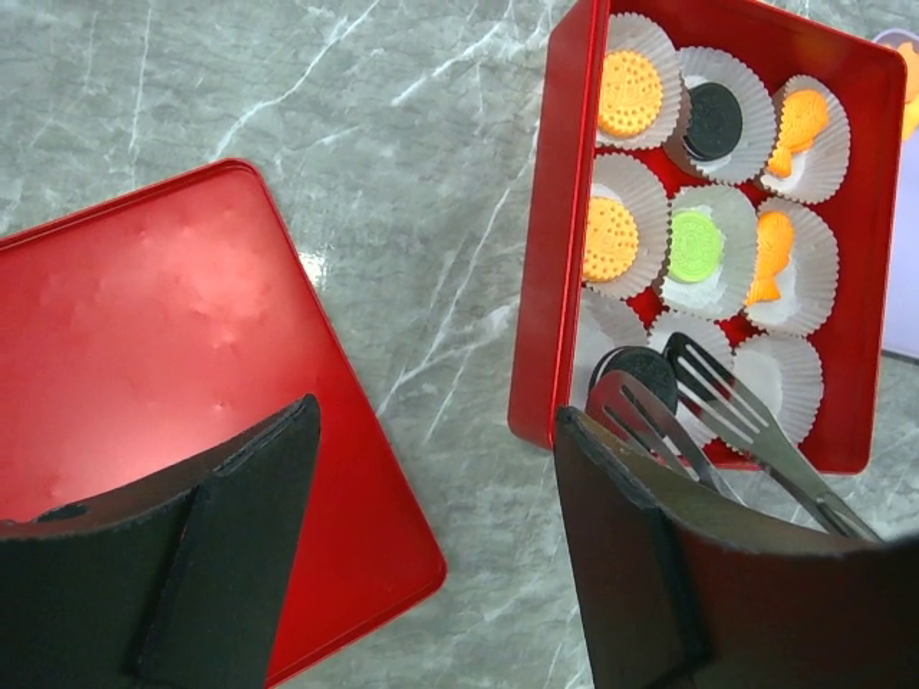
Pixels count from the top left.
> With the gripper at the image centre, which of its sides is less likely to bump the red lid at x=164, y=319, left or right?
Right.
> Should a rope on the red lid be pulled rightwards to centre it in the frame?
Yes.
> Would a rule saying the gripper must be to the right of the black disc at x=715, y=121, in the camera's view, be satisfied?
No.
> If someone slid the black disc farther out on the gripper's same side, would it move right or left as seen by the camera?
Right.
> Which side of the photo, bottom or top, should a crop start from so that the red lid disappears before the black disc?
Bottom.
